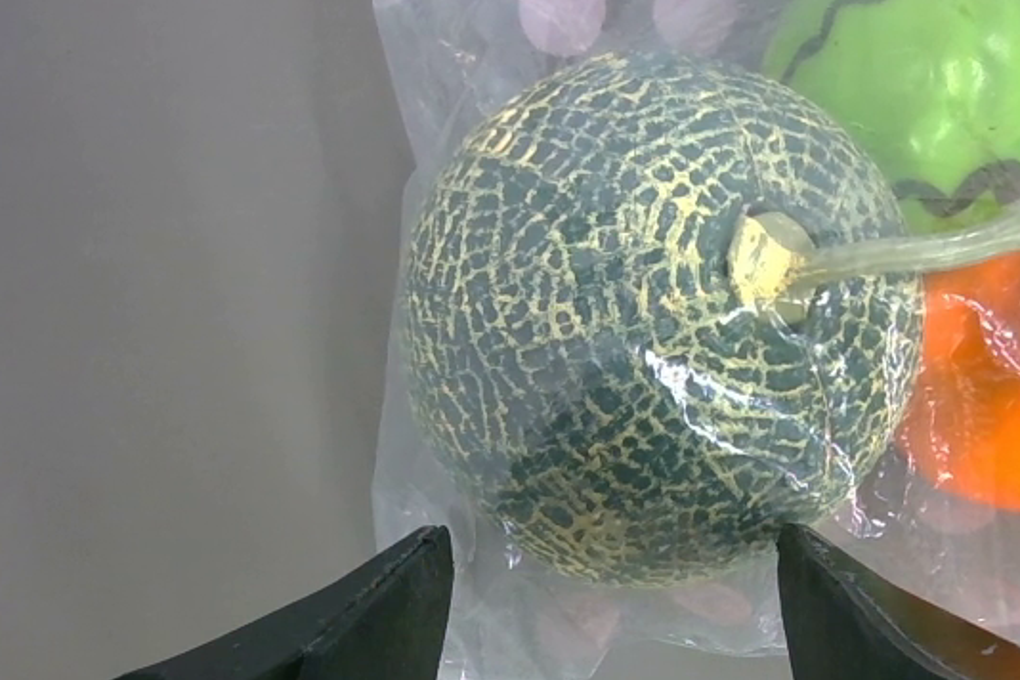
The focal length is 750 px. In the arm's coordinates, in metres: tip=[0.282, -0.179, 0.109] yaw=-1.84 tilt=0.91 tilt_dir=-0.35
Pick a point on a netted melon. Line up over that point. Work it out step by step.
Netted melon: at (656, 314)
Going straight down, the gripper lands at: (612, 544)
Gap right in the image ≈ 0.005 m
Gap up in the image ≈ 0.041 m
Image right, in the arm's axes = (cos(yaw), sin(yaw)) = (cos(-1.84), sin(-1.84)) = (-0.266, -0.964)
Image up, in the arm's axes = (-sin(yaw), cos(yaw)) = (0.964, -0.266)
Move = gap right * image right + gap up * image up = 0.005 * (-0.266, -0.964) + 0.041 * (0.964, -0.266) = (0.038, -0.016) m
New position = tip + move = (0.282, -0.179) + (0.038, -0.016) = (0.320, -0.195) m
Distance to move = sqrt(0.038^2 + (-0.016)^2) = 0.041 m
Lined up before moving (within 0.02 m)? 0.041 >= 0.02, so no
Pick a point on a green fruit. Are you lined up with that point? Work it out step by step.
Green fruit: at (923, 85)
Going straight down, the gripper lands at: (612, 544)
Gap right in the image ≈ 0.076 m
Gap up in the image ≈ 0.106 m
Image right, in the arm's axes = (cos(yaw), sin(yaw)) = (cos(-1.84), sin(-1.84)) = (-0.266, -0.964)
Image up, in the arm's axes = (-sin(yaw), cos(yaw)) = (0.964, -0.266)
Move = gap right * image right + gap up * image up = 0.076 * (-0.266, -0.964) + 0.106 * (0.964, -0.266) = (0.082, -0.101) m
New position = tip + move = (0.282, -0.179) + (0.082, -0.101) = (0.364, -0.280) m
Distance to move = sqrt(0.082^2 + (-0.101)^2) = 0.130 m
Lined up (within 0.02 m)? 0.130 >= 0.02, so no
